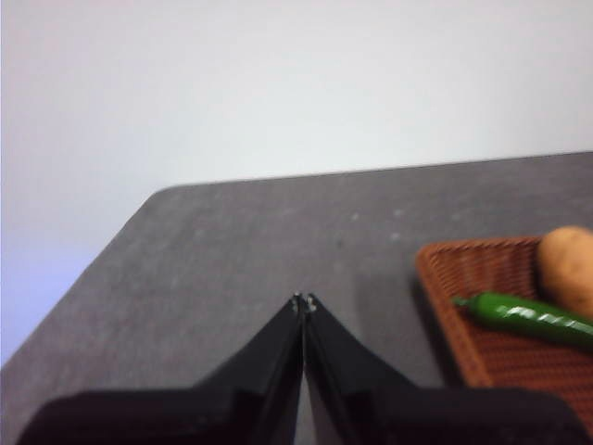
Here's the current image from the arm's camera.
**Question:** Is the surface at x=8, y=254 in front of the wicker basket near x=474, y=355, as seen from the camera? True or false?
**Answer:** false

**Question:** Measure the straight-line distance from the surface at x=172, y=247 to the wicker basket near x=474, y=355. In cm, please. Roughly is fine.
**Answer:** 43 cm

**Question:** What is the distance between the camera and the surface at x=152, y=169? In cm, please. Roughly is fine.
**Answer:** 78 cm

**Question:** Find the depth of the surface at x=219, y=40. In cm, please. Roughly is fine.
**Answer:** 69 cm

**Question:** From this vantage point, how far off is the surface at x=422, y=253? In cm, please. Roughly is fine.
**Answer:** 41 cm

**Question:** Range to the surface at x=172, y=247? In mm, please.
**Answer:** 594 mm

